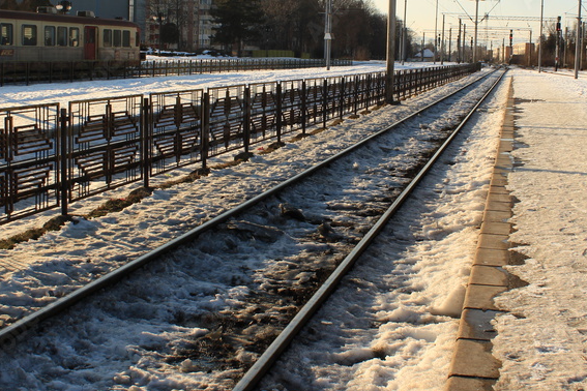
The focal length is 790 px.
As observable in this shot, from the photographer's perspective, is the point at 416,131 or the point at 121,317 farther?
the point at 416,131

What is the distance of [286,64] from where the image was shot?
7574cm

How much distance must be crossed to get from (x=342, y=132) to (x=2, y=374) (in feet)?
51.3

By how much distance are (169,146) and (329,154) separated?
13.2 ft

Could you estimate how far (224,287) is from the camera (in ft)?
22.9

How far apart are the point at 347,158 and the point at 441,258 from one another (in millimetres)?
7399

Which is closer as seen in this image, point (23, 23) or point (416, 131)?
point (416, 131)

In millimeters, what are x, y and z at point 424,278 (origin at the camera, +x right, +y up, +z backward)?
(1196, -754, -7280)

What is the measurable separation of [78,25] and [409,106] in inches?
688

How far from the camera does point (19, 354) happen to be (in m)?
5.22

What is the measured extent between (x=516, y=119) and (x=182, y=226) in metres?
18.1

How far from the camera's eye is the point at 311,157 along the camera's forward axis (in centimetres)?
1512

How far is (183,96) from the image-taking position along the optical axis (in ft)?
74.5

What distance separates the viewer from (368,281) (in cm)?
716

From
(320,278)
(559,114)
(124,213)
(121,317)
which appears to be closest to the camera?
(121,317)

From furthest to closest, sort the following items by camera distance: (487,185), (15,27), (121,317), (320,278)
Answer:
(15,27) → (487,185) → (320,278) → (121,317)

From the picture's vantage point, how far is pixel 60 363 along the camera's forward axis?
17.1ft

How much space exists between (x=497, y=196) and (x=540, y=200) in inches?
22.4

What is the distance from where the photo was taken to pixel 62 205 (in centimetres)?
908

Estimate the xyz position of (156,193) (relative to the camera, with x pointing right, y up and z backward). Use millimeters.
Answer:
(-1877, 25, -10940)

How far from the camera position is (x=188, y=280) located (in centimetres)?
702

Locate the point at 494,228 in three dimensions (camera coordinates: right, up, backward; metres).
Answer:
(2.22, -0.36, -8.81)

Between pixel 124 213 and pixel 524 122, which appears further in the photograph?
pixel 524 122
